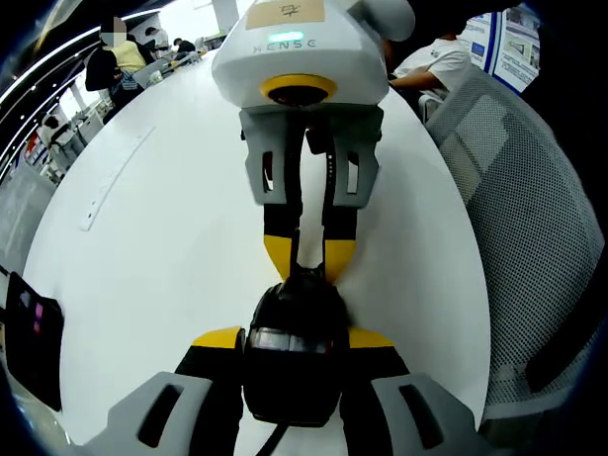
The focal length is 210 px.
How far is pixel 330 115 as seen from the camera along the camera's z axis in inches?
4.25

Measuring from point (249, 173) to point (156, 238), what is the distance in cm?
16.3

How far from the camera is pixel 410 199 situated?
0.690ft

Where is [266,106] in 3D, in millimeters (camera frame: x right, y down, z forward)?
(-20, -66, 98)

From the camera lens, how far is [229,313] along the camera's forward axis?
0.522ft

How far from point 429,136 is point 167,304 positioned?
0.42m

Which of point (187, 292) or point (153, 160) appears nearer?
point (187, 292)

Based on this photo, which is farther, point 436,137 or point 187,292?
point 436,137

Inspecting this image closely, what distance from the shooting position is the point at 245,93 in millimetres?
68

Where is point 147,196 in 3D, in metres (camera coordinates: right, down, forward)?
(-0.230, -0.049, 0.244)

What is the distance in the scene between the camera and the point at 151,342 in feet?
0.46

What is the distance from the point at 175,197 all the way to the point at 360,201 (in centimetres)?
23.1

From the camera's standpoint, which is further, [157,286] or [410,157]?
[410,157]

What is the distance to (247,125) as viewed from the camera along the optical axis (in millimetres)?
118

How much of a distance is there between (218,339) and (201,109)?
0.48m

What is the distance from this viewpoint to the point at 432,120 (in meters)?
0.28

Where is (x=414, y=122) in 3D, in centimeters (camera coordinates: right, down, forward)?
(19.5, -18.7, 29.7)

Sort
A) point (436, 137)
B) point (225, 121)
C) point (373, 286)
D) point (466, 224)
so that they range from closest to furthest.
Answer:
point (373, 286), point (466, 224), point (436, 137), point (225, 121)

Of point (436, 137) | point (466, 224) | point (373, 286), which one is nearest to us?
point (373, 286)

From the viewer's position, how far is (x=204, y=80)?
54.1 cm

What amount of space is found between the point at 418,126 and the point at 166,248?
1.358 ft

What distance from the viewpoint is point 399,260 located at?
0.18 meters

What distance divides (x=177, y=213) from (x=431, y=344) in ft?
0.98
